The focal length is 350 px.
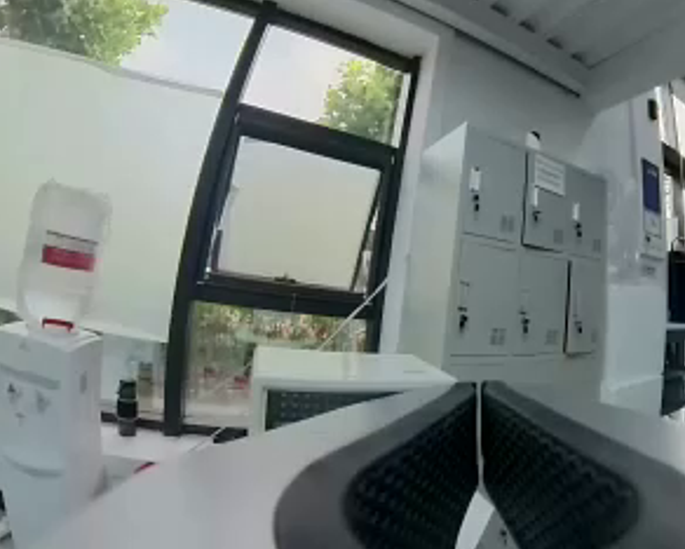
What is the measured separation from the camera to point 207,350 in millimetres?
1813

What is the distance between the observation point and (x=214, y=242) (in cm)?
196.3

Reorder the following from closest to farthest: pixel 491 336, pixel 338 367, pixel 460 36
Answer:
pixel 338 367 → pixel 491 336 → pixel 460 36

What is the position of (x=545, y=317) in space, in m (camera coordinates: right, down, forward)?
(0.817, 0.207, 1.307)

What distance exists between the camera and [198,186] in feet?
5.495

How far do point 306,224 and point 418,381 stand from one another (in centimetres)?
141.7

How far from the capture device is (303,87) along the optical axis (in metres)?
1.895

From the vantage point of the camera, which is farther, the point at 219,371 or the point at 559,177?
the point at 219,371

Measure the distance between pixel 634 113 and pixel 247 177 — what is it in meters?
3.134

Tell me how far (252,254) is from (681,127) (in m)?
4.934

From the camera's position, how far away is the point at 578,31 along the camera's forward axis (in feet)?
5.221

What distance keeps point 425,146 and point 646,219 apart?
2.097 metres

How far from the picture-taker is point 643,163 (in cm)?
215.2

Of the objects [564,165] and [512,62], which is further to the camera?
[512,62]

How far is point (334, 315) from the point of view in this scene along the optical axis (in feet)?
6.125

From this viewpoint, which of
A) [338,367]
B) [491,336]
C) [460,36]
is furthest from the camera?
[460,36]

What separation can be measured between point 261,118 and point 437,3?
1146 mm

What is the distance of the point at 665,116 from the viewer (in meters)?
2.658

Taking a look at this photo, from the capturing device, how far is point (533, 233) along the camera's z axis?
4.243 feet

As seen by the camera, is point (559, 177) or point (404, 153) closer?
point (559, 177)

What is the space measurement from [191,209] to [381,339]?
108.8 centimetres

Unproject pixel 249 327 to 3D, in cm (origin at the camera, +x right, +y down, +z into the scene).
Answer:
(-45.7, 26.0, 185.0)

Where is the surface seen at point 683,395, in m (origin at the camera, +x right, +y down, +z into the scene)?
(2.336, 1.029, 1.757)
